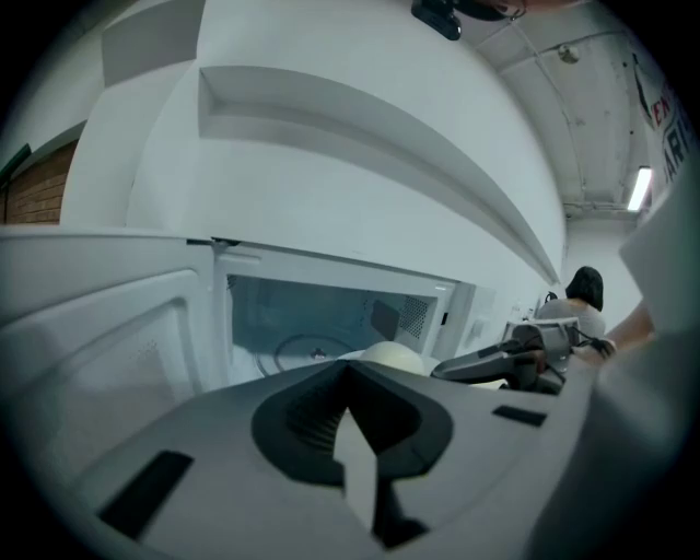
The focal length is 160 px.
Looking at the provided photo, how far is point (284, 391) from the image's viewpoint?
0.063 metres

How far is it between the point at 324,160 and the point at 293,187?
0.434 ft

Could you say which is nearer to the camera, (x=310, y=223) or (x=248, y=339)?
(x=248, y=339)

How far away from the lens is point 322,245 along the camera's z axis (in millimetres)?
488

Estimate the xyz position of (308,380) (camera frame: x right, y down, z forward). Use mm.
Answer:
(-21, 51, 75)

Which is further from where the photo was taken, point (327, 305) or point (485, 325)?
point (327, 305)

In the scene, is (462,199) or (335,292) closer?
(335,292)

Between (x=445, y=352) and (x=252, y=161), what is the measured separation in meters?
0.661

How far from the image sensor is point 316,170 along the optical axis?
0.440 metres

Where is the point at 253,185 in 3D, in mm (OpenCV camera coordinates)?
(-274, -269, 390)

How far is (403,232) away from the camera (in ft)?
1.895

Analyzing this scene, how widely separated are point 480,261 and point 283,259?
40.43 inches

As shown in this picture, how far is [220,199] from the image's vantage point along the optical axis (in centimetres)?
36.5

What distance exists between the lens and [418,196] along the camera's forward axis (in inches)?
22.59

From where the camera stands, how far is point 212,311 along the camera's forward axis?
13.0 cm

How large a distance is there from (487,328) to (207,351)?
1.351ft

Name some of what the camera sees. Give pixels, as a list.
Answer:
- round glass turntable (301, 350)

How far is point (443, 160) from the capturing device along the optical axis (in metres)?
0.516
